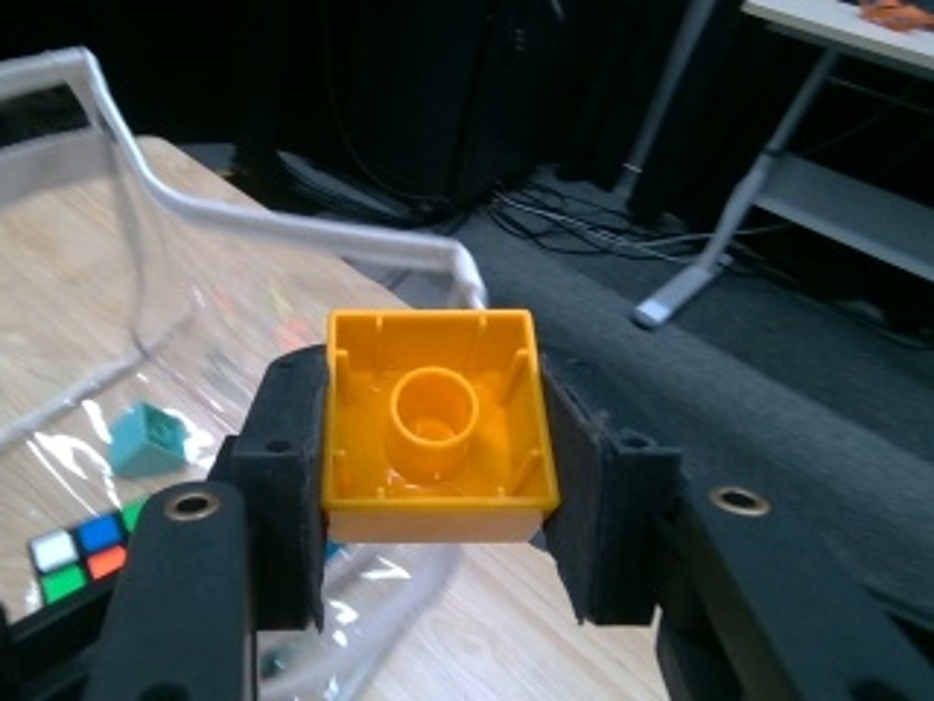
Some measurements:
Width of the teal block at (144, 439) please.
about 0.042 m
Estimate how far from the lens the teal block at (144, 439) is.
about 0.347 m
